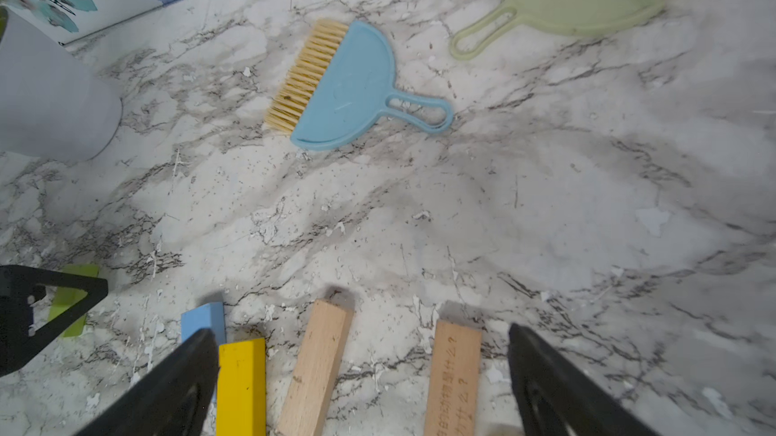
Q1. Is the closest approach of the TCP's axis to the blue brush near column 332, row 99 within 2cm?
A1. no

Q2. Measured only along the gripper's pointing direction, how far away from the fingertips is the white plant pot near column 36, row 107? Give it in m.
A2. ~0.210m

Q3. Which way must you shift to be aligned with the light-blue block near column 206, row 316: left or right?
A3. left

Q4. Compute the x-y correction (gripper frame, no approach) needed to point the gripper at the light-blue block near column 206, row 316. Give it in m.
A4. 0.112m left, then 0.101m down

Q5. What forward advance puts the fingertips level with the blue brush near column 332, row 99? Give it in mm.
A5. ~198mm

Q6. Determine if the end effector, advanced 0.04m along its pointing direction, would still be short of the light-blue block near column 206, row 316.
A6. yes

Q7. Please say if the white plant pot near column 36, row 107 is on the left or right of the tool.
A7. left

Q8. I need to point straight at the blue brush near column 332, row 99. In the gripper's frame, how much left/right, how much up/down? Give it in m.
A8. 0.021m left, then 0.026m up

